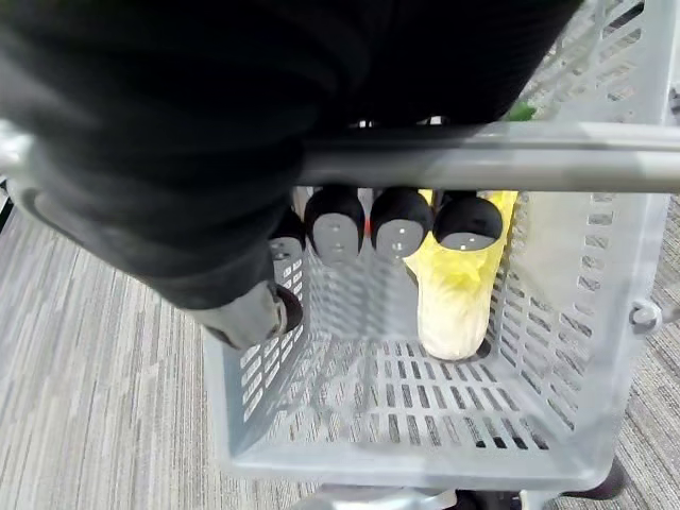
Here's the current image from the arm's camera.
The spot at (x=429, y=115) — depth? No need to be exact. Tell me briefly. About 8 centimetres from the camera.
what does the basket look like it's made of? it looks like it's made of plastic.
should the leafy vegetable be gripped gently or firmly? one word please gently
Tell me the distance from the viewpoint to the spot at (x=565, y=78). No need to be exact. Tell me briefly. Roughly 20 centimetres from the viewpoint.
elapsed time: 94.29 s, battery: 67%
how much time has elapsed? 94.29 s
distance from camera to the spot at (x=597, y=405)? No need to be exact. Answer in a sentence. It's roughly 19 centimetres from the lens.
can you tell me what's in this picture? a black and grey robotic hand is reaching over a basket that has a leafy vegetable in it, with a striped grey floor around it.
